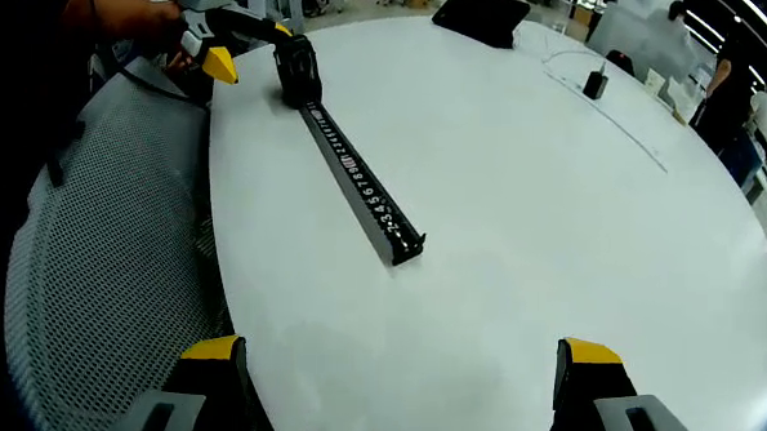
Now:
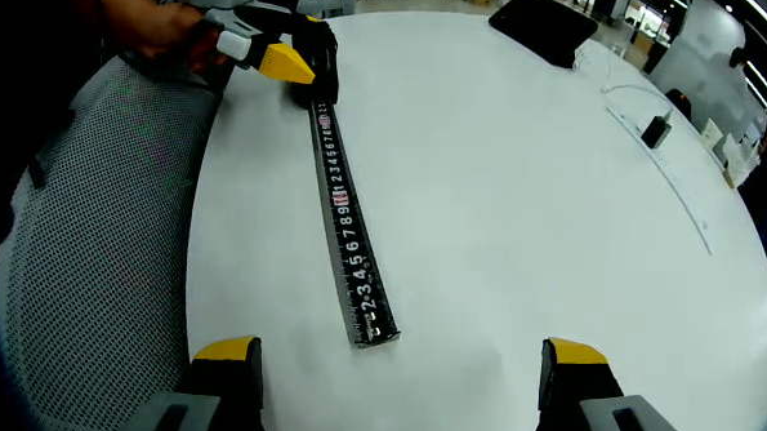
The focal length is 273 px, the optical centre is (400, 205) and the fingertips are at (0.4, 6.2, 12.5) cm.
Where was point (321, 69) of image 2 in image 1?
[306, 74]
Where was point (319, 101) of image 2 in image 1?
[307, 100]
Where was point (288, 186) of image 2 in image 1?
[296, 180]
